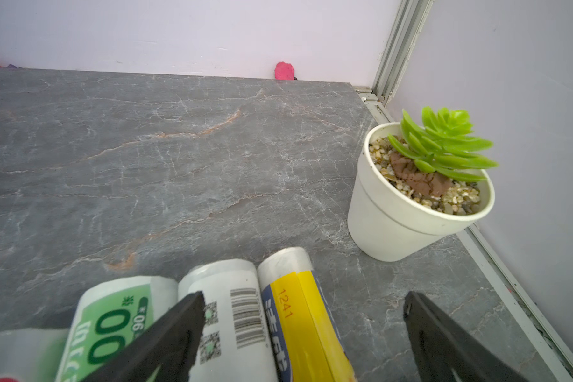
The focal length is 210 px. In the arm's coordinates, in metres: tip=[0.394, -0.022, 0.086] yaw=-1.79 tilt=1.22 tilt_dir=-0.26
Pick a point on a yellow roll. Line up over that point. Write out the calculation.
Yellow roll: at (303, 317)
Spot straight below the gripper: (295, 327)
Gap right in the image ≈ 0.004 m
Gap up in the image ≈ 0.005 m
Image right, in the arm's axes = (cos(yaw), sin(yaw)) = (cos(-1.79), sin(-1.79)) = (-0.217, -0.976)
Image up, in the arm's axes = (-sin(yaw), cos(yaw)) = (0.976, -0.217)
Move = gap right × image right + gap up × image up = 0.004 × (-0.217, -0.976) + 0.005 × (0.976, -0.217) = (0.004, -0.005) m
New position = tip + move = (0.394, -0.022) + (0.004, -0.005) = (0.398, -0.027) m
Distance to move = √(0.004² + (-0.005)²) = 0.006 m
Lined up to begin with (within 0.02 m)? 0.006 < 0.02, so yes
